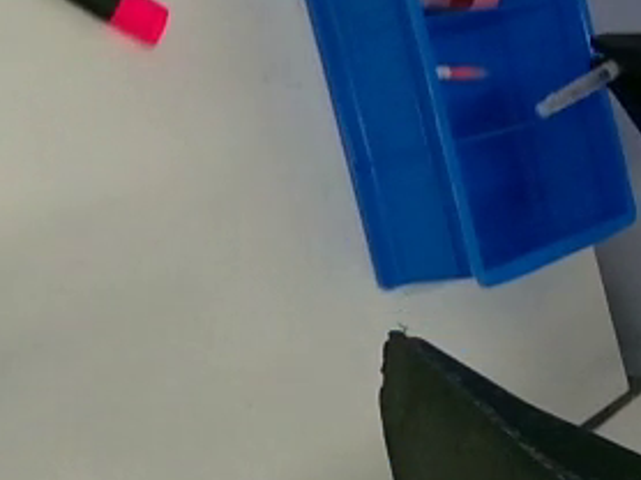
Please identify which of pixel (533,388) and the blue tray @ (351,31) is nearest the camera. The blue tray @ (351,31).
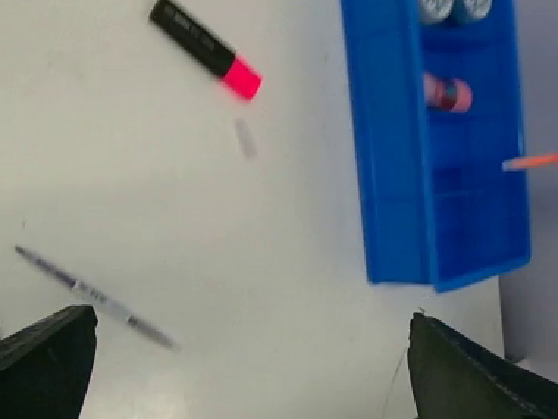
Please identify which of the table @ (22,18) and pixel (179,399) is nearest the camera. The table @ (22,18).
